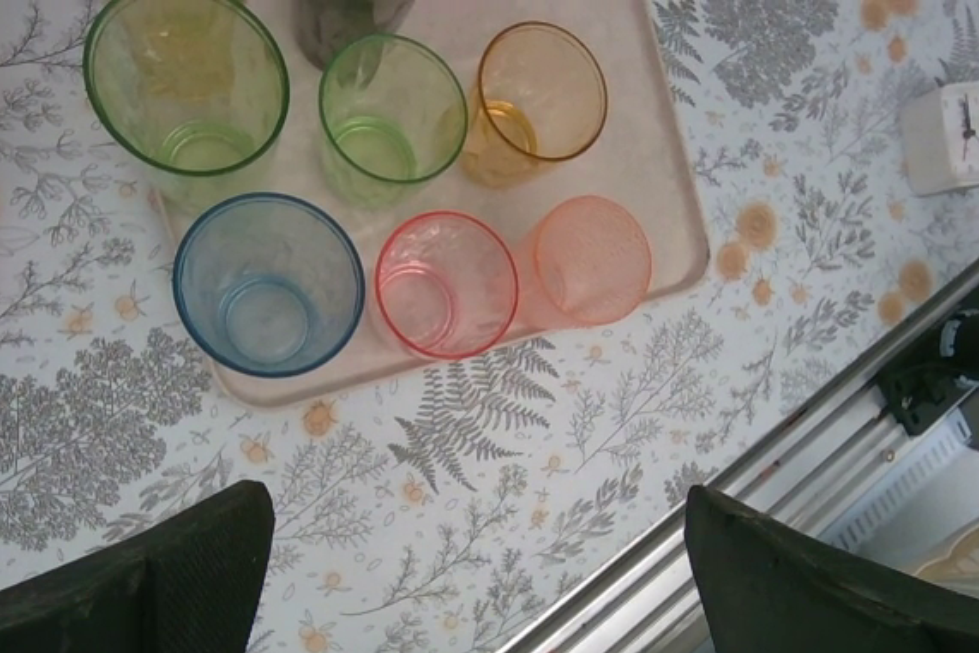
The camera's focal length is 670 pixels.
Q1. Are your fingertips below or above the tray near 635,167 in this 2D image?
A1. below

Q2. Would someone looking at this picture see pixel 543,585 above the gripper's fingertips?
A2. no

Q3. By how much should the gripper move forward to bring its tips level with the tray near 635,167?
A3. 397 millimeters

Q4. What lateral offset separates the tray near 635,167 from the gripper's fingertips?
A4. 121 millimeters right

